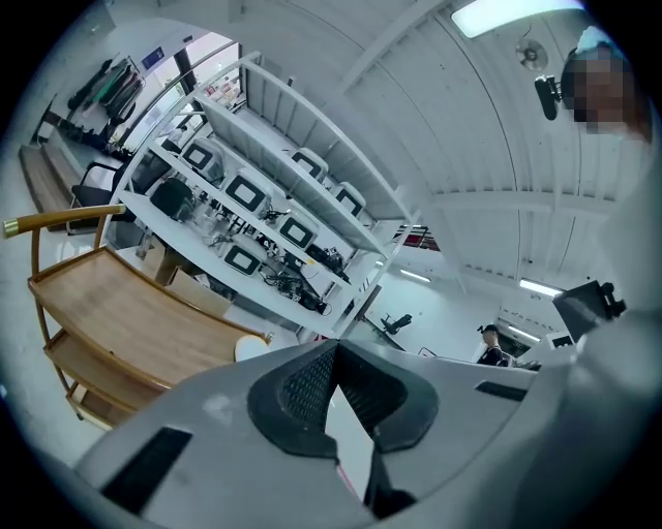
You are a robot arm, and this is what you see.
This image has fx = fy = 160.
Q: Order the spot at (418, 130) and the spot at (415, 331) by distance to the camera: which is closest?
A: spot at (418, 130)
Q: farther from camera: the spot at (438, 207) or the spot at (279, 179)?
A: spot at (438, 207)
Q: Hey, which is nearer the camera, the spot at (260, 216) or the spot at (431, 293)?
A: spot at (260, 216)
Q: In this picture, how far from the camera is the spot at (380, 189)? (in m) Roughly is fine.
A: 1.3
